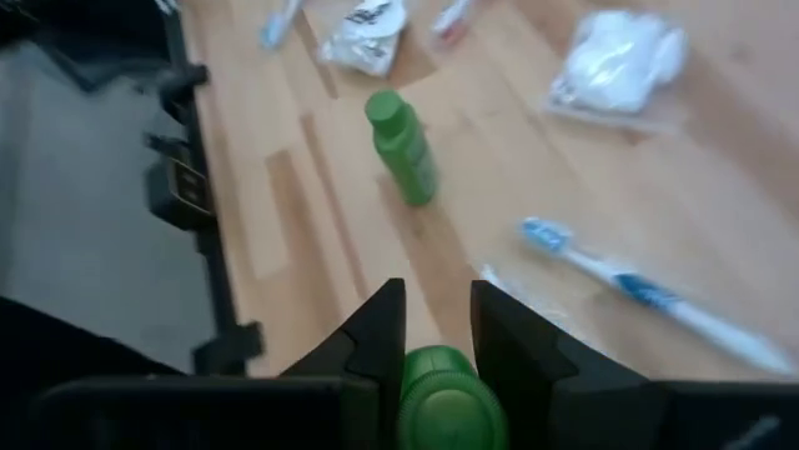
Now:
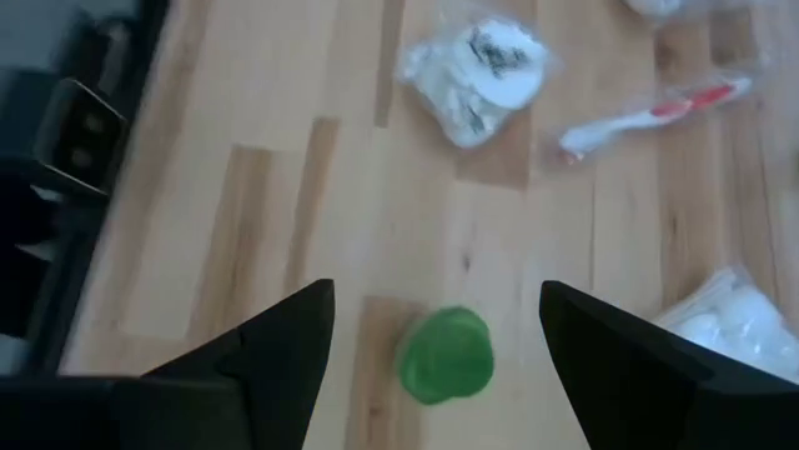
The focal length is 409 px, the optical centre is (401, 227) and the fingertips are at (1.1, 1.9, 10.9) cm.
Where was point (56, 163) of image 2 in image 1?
[182, 197]
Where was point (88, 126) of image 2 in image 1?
[188, 180]
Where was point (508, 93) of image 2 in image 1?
[387, 26]
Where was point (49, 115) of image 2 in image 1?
[169, 176]
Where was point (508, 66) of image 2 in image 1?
[376, 15]
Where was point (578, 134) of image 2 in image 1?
[445, 15]
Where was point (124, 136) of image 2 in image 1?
[208, 186]
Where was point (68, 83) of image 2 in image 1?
[169, 160]
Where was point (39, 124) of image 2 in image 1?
[167, 181]
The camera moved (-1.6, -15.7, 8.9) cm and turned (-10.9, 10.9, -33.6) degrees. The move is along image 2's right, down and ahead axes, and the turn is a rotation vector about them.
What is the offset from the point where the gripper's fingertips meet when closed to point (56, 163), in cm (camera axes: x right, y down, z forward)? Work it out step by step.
Match in image 1: (182, 197)
Lens distortion: small
With the camera's turn undone = (182, 197) rotated by (10.9, -10.9, 33.6) degrees = (146, -55)
Shift in y = -55 − 163 = -218 px
Pixels from centre = -55 − 227 = -282 px
Depth = (focal length × move down − pixels from centre × move ahead) ÷ shift = (409 × (-15.7) − (-282) × 8.9) ÷ (-218) = (-6421.3 − (-2509.8)) ÷ (-218) = -3911.5 ÷ (-218) = 17.9 cm
Right of the camera ≈ -15.3 cm
Down from the camera ≈ -2.9 cm
Offset = (right, down, depth) − fingertips = (-15.3, -2.9, 17.9) − (1.1, 1.9, 10.9) = (-16.4, -4.8, 7.0) cm
Would the fingertips close on that exact spot? no
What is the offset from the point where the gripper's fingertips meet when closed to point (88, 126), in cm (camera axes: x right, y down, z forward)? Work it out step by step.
Match in image 1: (188, 180)
Lens distortion: small
With the camera's turn undone = (188, 180) rotated by (10.9, -10.9, 33.6) degrees = (163, -69)
Shift in y = -69 − 126 = -195 px
Pixels from centre = -69 − 227 = -296 px
Depth = (focal length × move down − pixels from centre × move ahead) ÷ shift = (409 × (-15.7) − (-296) × 8.9) ÷ (-195) = (-6421.3 − (-2634.4)) ÷ (-195) = -3786.9 ÷ (-195) = 19.4 cm
Right of the camera ≈ -15.1 cm
Down from the camera ≈ -4.9 cm
Offset = (right, down, depth) − fingertips = (-15.1, -4.9, 19.4) − (1.1, 1.9, 10.9) = (-16.2, -6.8, 8.5) cm
Would the fingertips close on that exact spot? no
